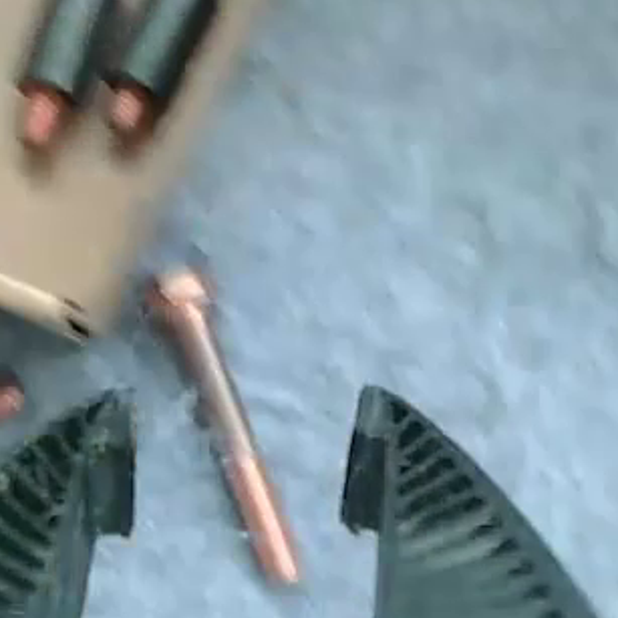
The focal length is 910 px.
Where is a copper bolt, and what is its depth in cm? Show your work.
Position in the image: (178, 296)
Edges: (171, 273), (272, 581)
Size in pixels = sqrt((272 - 171)^2 + (581 - 273)^2) = 324 px
Physical size ≈ 7.1 cm
Depth = focal length * physical size / size in pixels = 910 * 7.1 / 324 = 19.9 cm
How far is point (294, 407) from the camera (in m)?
0.21
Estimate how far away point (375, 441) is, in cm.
11.9
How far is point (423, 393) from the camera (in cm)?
21.1
